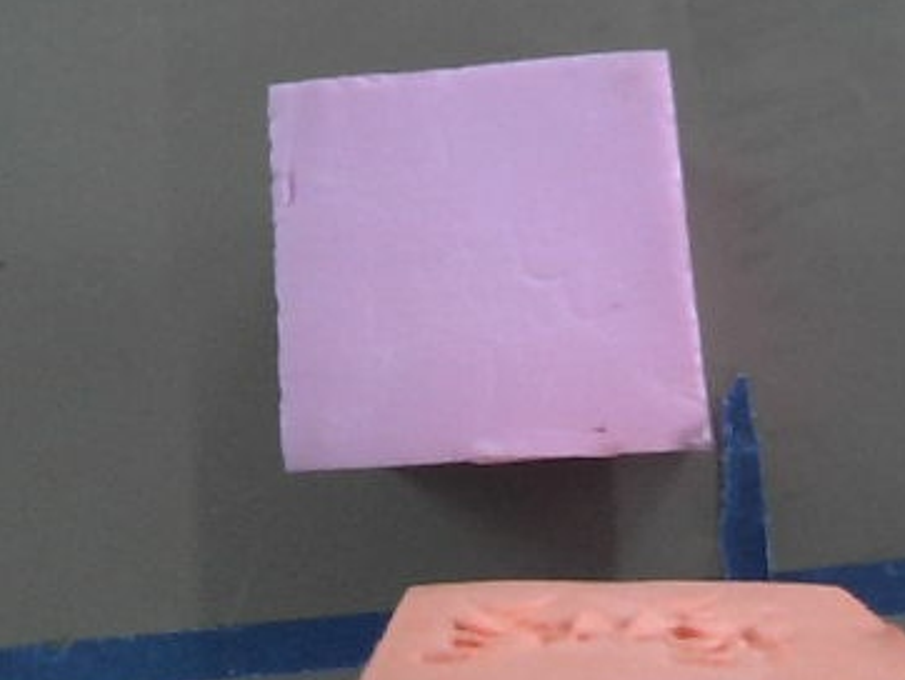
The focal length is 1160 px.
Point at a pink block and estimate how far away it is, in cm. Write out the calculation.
Location: (483, 251)
Opposite edges: (276, 282), (687, 248)
Span in pixels = sqrt((687 - 276)^2 + (282 - 248)^2) = 412 px
Real span: about 6.0 cm
Distance from the camera = focal length * real span / span in pixels = 1160 * 6.0 / 412 = 16.9 cm
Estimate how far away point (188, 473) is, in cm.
22.3
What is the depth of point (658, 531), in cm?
21.6
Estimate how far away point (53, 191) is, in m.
0.235
